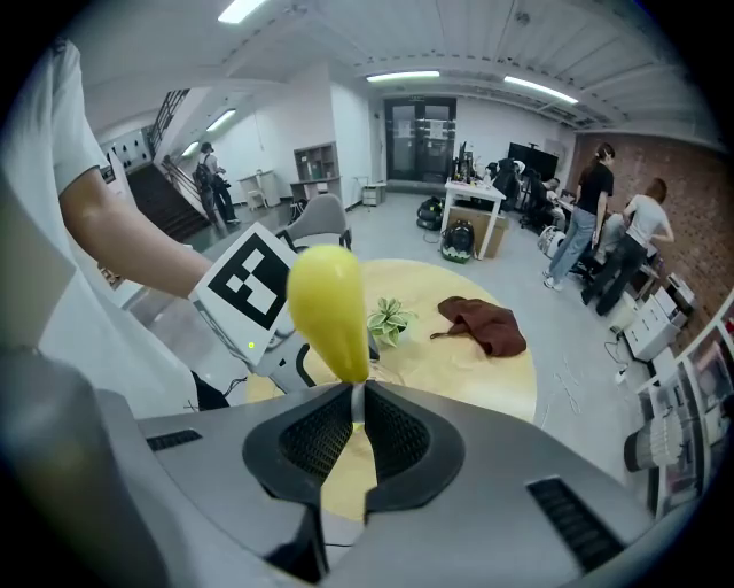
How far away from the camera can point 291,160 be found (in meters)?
2.576

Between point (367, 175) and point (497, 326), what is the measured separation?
3887 mm

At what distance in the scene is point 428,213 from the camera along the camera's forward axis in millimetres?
2232

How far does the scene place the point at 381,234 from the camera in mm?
2336

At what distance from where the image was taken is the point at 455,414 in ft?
0.200

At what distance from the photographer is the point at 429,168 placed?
3510 millimetres

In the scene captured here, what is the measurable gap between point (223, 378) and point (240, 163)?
4.455 metres

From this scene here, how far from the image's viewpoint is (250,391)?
261 millimetres

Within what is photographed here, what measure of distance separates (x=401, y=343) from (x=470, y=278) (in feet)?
5.244

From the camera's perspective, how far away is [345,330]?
92 millimetres

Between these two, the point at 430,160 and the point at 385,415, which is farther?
the point at 430,160

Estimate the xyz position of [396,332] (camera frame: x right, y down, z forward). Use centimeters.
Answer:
(5.4, 6.1, 27.4)

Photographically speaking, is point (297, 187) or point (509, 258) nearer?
point (509, 258)

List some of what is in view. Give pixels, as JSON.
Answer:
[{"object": "brush", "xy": [327, 304]}]

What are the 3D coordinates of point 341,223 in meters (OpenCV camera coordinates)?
(-0.141, -0.459, 1.062)

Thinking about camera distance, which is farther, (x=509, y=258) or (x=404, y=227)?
(x=404, y=227)

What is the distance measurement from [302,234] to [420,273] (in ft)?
3.213

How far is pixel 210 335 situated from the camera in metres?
1.150
